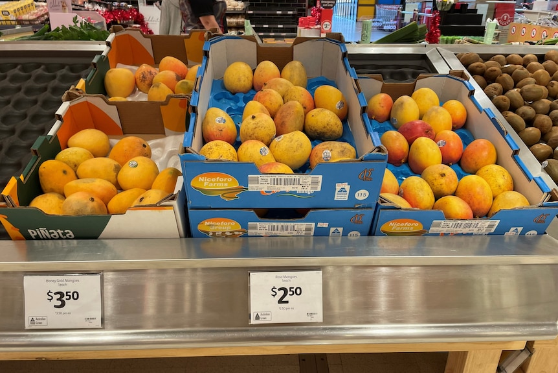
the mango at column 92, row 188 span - 11.6 cm
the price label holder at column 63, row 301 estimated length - 13.7 cm
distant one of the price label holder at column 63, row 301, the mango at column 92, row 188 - the mango
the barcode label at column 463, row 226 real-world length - 13.2 cm
